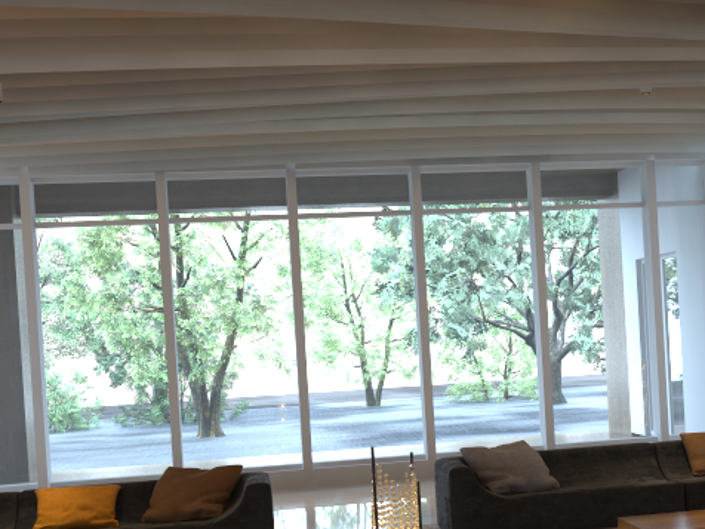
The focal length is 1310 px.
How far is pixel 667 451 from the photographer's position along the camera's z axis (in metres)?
10.8

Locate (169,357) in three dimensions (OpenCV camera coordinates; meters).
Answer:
(-1.94, 1.02, 14.56)

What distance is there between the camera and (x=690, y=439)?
422 inches

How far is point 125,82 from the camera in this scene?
416 inches

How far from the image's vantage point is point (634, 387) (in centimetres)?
1516

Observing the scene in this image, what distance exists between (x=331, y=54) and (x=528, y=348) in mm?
6665

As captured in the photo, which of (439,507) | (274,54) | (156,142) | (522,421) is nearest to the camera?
(274,54)

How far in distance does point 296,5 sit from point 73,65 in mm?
2263

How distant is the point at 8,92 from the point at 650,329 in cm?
780

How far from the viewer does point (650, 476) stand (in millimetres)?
10580

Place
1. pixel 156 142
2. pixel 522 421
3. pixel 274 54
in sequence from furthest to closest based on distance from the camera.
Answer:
pixel 522 421
pixel 156 142
pixel 274 54

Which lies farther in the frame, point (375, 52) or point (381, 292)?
point (381, 292)

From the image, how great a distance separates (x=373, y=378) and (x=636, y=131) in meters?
4.02

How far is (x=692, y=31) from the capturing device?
8.58 metres

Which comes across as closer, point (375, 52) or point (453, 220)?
point (375, 52)

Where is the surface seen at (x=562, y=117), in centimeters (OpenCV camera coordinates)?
(194, -137, 1219)

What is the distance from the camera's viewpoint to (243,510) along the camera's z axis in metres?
9.80

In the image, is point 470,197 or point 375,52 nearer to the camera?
point 375,52

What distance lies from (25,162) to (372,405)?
446cm

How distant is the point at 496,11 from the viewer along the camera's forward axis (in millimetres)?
8088

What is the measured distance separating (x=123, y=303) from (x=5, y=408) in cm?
165

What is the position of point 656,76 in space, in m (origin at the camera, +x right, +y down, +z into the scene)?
(2.40, -1.50, 10.27)

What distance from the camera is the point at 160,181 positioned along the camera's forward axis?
48.1 feet
